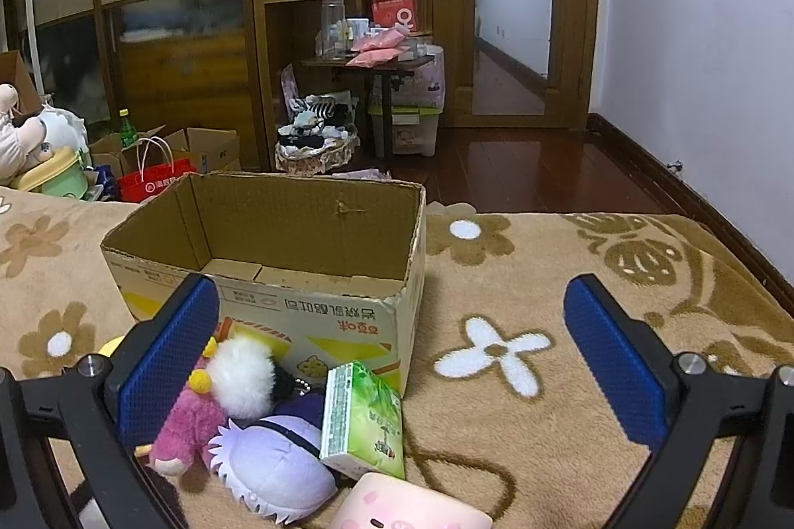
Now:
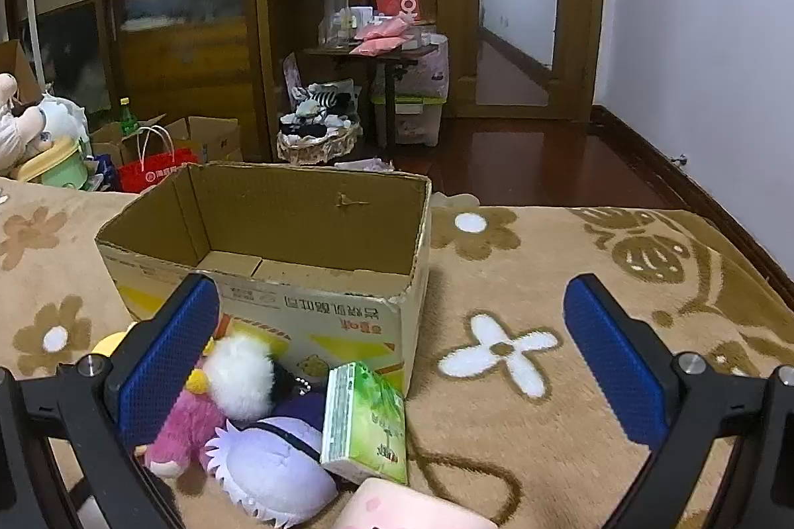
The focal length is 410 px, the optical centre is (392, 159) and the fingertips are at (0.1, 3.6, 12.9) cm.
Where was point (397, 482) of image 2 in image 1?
[394, 476]
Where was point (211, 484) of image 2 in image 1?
[214, 482]
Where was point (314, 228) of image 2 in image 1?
[314, 236]
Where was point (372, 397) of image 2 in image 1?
[369, 396]
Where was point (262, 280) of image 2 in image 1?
[263, 283]
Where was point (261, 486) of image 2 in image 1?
[263, 482]
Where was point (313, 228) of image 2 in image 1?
[312, 236]
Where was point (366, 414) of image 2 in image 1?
[364, 411]
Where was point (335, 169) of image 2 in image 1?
[333, 179]
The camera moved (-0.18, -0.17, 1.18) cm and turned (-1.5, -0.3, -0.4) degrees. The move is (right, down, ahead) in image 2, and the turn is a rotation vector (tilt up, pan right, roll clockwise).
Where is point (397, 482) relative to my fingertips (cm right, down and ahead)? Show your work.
In image 1: (394, 476)
Lens distortion: too large to triangulate
Depth: about 17.9 cm
Right of the camera: about 0.3 cm
Down from the camera: about 18.3 cm
Offset = (right, down, depth) - fingertips = (0.3, 18.3, 17.9) - (0.1, 3.6, 12.9) = (0.2, 14.7, 5.0) cm
If I closed now, would that point be between the fingertips? no
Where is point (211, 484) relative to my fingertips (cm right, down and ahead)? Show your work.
In image 1: (214, 482)
Lens distortion: too large to triangulate
Depth: about 18.2 cm
Right of the camera: about -11.7 cm
Down from the camera: about 21.0 cm
Offset = (right, down, depth) - fingertips = (-11.7, 21.0, 18.2) - (0.1, 3.6, 12.9) = (-11.8, 17.4, 5.3) cm
If I closed now, would that point be between the fingertips? no
